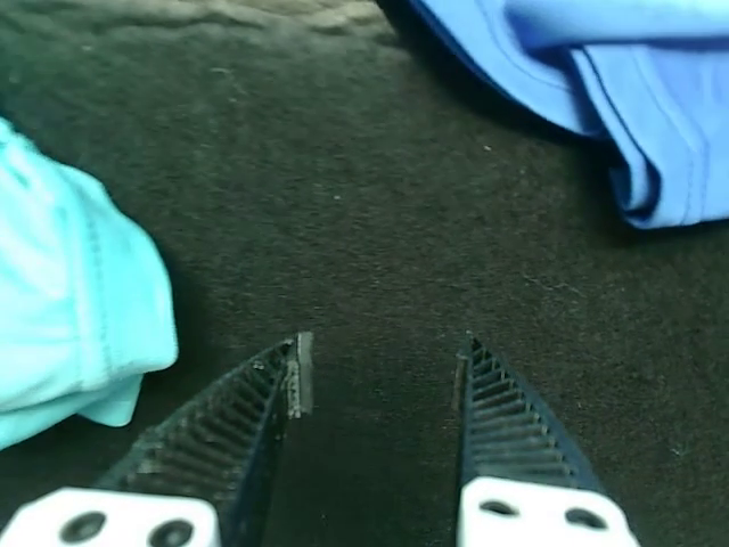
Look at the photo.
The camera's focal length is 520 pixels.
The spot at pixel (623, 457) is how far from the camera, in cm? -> approximately 20 cm
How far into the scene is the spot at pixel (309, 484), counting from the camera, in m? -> approximately 0.20 m
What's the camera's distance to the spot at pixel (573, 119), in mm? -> approximately 165 mm
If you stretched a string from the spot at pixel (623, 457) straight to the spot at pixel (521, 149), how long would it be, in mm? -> approximately 125 mm
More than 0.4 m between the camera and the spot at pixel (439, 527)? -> no
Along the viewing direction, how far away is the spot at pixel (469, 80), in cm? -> approximately 16 cm
